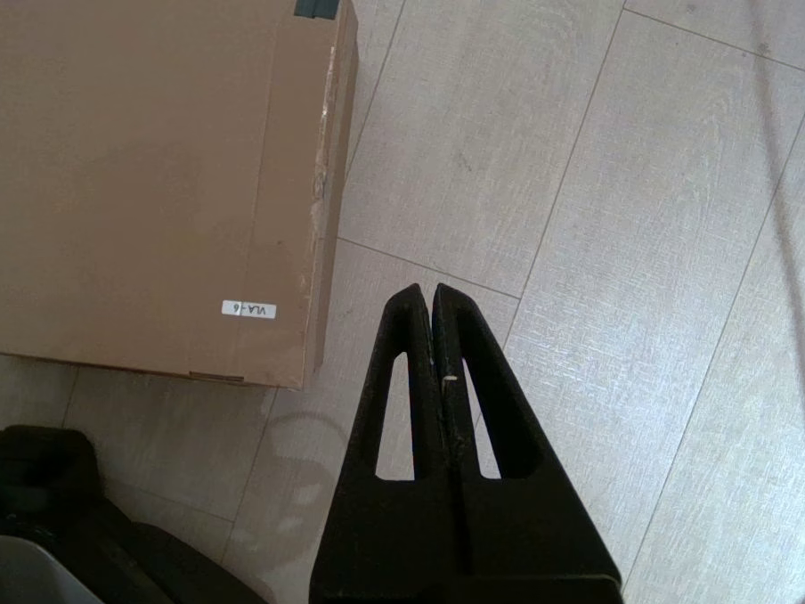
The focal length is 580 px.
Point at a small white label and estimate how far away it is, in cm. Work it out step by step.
Pixel: (239, 308)
Edge pixels: (223, 306), (275, 311)
Size in the image = √((275 − 223)² + (311 − 306)²) = 52 px
True size ≈ 4.1 cm
Distance from the camera = focal length × true size ÷ size in the image = 580 × 4.1 ÷ 52 = 45.7 cm
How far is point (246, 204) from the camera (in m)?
0.456
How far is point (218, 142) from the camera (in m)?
0.457
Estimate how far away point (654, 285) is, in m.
0.638
